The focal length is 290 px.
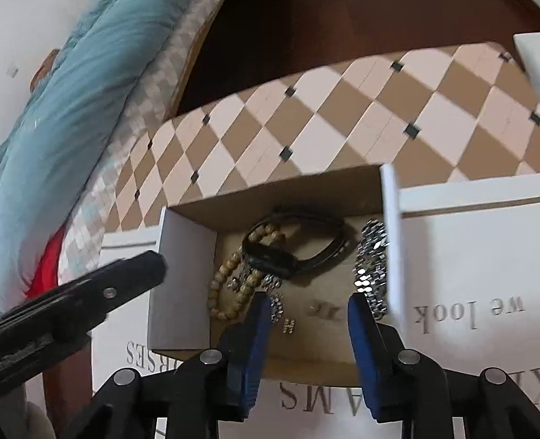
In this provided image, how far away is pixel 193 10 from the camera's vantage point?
25.53 inches

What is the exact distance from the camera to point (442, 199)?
7.56 inches

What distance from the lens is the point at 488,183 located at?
0.176 meters

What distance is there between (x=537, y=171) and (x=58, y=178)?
615 mm

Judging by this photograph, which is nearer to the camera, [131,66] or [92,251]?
[92,251]

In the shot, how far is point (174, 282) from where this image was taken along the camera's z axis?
0.759 ft

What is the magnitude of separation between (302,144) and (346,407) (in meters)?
0.232

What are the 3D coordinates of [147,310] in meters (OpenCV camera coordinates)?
(-0.147, 0.104, 0.315)

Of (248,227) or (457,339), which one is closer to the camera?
(457,339)

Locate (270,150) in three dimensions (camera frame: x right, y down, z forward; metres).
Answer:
(0.000, -0.069, 0.291)

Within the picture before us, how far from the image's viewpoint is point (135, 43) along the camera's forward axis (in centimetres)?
46.0

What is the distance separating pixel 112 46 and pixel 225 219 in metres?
0.468

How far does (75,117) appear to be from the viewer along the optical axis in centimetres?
40.0

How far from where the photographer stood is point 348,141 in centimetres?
25.0

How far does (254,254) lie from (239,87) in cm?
104.8

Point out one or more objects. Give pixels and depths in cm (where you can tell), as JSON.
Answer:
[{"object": "blue quilt", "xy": [86, 83], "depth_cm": 40.7}, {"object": "diamond-patterned table", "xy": [358, 111], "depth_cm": 25.4}, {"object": "black watch band", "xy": [296, 249]}, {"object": "open cardboard box", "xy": [187, 245], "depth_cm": 25.0}, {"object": "wooden bead bracelet", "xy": [228, 284]}, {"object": "silver link bracelet", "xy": [371, 268]}]

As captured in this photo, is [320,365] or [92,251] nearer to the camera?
[320,365]

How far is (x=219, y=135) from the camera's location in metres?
0.341
